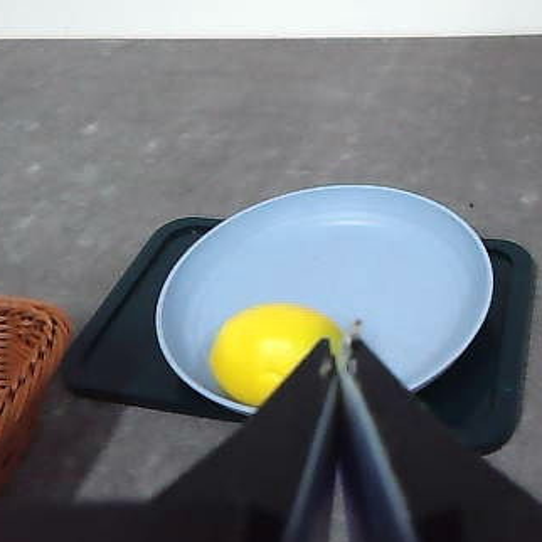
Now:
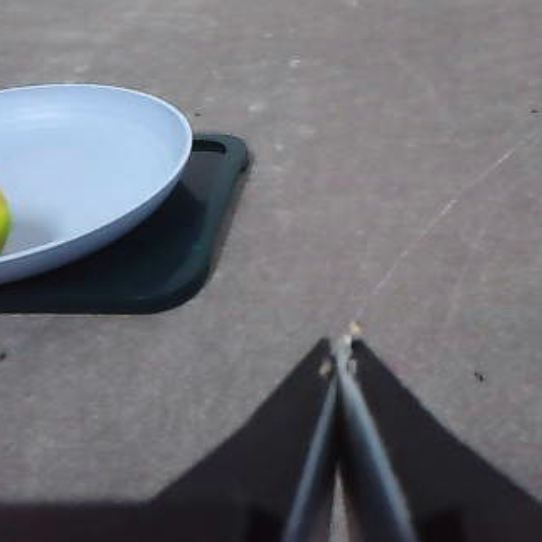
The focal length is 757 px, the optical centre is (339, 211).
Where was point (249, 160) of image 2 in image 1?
[533, 272]
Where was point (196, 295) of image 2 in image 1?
[508, 441]
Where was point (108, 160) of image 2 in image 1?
[407, 272]
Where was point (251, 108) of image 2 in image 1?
[523, 200]
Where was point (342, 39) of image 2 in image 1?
out of view
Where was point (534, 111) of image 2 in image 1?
out of view
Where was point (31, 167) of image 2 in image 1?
[338, 272]
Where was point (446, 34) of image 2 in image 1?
out of view
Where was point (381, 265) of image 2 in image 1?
out of view
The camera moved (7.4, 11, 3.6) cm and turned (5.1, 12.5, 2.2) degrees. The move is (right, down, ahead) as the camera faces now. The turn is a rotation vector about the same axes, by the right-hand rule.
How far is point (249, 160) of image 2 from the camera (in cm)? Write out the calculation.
In image 1: (533, 272)
Lens distortion: small
With the camera's turn undone = (533, 272) rotated by (-5.1, -12.5, -2.2) degrees = (368, 333)
Disparity in y = 333 - 160 = 173 px
Pixels from centre = 333 - 211 = 122 px
Depth = (focal length · move down - pixels from centre · move ahead) / disparity = (757 · 11 - 122 · 3.6) / 173 = (8327 - 439.2) / 173 = 7887.8 / 173 = 45.6 cm
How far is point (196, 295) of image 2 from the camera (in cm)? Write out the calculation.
In image 1: (508, 441)
Lens distortion: small
With the camera's turn undone = (508, 441) rotated by (-5.1, -12.5, -2.2) degrees = (353, 506)
Disparity in y = 506 - 295 = 211 px
Pixels from centre = 506 - 211 = 295 px
Depth = (focal length · move down - pixels from centre · move ahead) / disparity = (757 · 11 - 295 · 3.6) / 211 = (8327 - 1062) / 211 = 7265 / 211 = 34.4 cm
